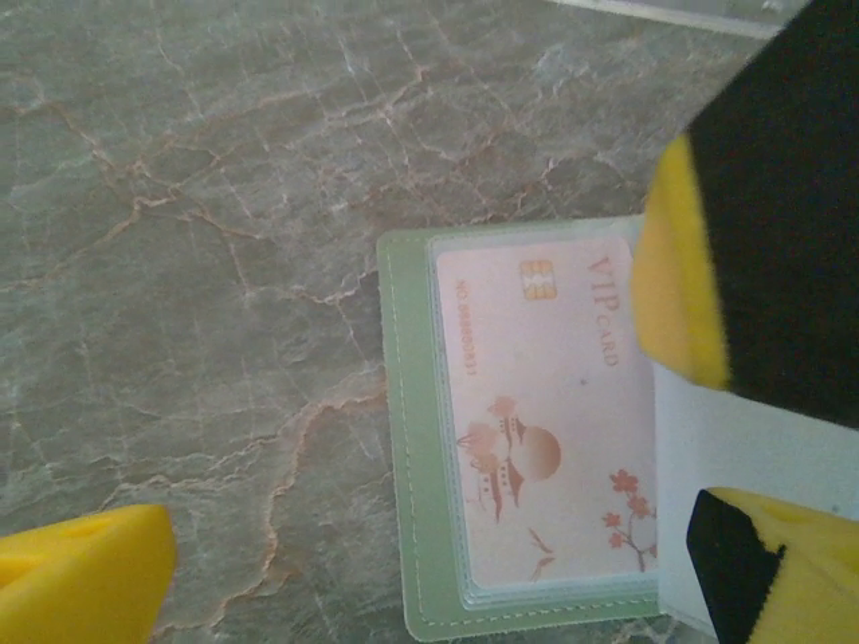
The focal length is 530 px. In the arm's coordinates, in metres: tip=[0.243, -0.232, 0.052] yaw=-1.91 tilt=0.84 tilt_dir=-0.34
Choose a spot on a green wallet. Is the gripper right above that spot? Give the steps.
Green wallet: pixel (403, 442)
Where the gripper would land: (432, 524)
Error right in the picture: about -0.007 m
Error up in the picture: about 0.021 m
Picture right, in the arm's axes = (cos(yaw), sin(yaw)) = (cos(-1.91), sin(-1.91)) = (-0.333, -0.943)
Picture up, in the arm's axes = (-sin(yaw), cos(yaw)) = (0.943, -0.333)
Move = error right * picture right + error up * picture up = -0.007 * (-0.333, -0.943) + 0.021 * (0.943, -0.333) = (0.022, 0.000) m
New position = tip + move = (0.243, -0.232) + (0.022, 0.000) = (0.265, -0.232) m
Length of the move = sqrt(0.022^2 + 0.000^2) = 0.022 m
Lined up (within 0.02 m)? 0.022 >= 0.02, so no
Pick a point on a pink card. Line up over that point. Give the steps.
Pink card: pixel (537, 430)
Where the gripper would land: (432, 524)
Error right in the picture: about 0.026 m
Error up in the picture: about 0.022 m
Picture right, in the arm's axes = (cos(yaw), sin(yaw)) = (cos(-1.91), sin(-1.91)) = (-0.333, -0.943)
Picture up, in the arm's axes = (-sin(yaw), cos(yaw)) = (0.943, -0.333)
Move = error right * picture right + error up * picture up = 0.026 * (-0.333, -0.943) + 0.022 * (0.943, -0.333) = (0.012, -0.032) m
New position = tip + move = (0.243, -0.232) + (0.012, -0.032) = (0.255, -0.264) m
Length of the move = sqrt(0.012^2 + (-0.032)^2) = 0.034 m
Lined up before the move (within 0.02 m)? 0.034 >= 0.02, so no
